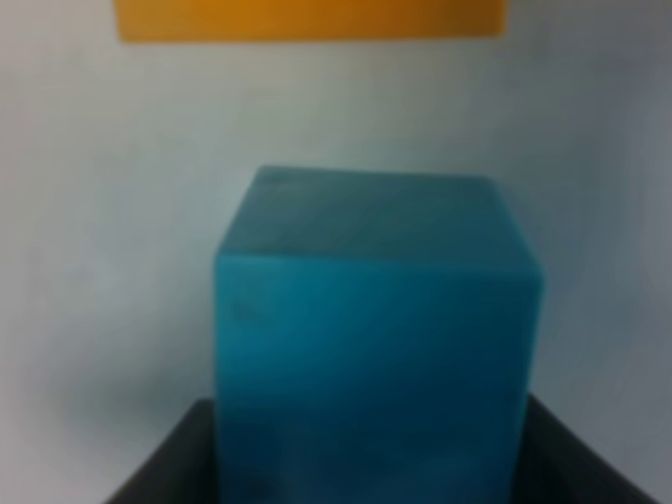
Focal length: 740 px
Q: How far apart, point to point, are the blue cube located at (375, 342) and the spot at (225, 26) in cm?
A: Roughly 4.8 cm
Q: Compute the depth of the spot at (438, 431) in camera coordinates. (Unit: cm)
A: Roughly 10.7 cm
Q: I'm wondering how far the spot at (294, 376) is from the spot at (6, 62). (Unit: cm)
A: Roughly 6.4 cm
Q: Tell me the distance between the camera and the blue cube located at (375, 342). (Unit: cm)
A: Roughly 10.2 cm
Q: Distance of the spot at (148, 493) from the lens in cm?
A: Roughly 9.5 cm
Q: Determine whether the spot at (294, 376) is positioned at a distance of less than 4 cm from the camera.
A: Nope
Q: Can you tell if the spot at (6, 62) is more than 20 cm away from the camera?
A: Nope
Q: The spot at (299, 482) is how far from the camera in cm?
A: Roughly 10.9 cm
